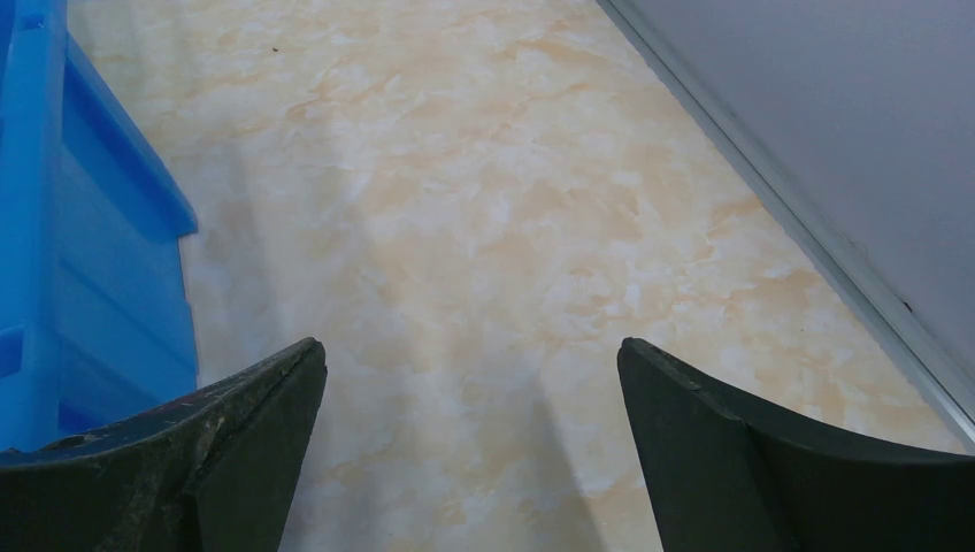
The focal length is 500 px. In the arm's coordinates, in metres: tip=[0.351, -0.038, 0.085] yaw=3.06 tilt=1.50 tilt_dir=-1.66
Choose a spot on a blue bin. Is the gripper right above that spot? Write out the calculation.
Blue bin: at (96, 213)
Where the gripper would land: (478, 430)
Error right in the image ≈ -0.135 m
Error up in the image ≈ 0.051 m
Image right, in the arm's axes = (cos(yaw), sin(yaw)) = (cos(3.06), sin(3.06)) = (-0.997, 0.082)
Image up, in the arm's axes = (-sin(yaw), cos(yaw)) = (-0.082, -0.997)
Move = error right × image right + error up × image up = -0.135 × (-0.997, 0.082) + 0.051 × (-0.082, -0.997) = (0.130, -0.062) m
Goal = tip + move = (0.351, -0.038) + (0.130, -0.062) = (0.481, -0.100) m
Length of the move = √(0.130² + (-0.062)²) = 0.144 m
Lined up (within 0.02 m)? 0.144 ≥ 0.02, so no
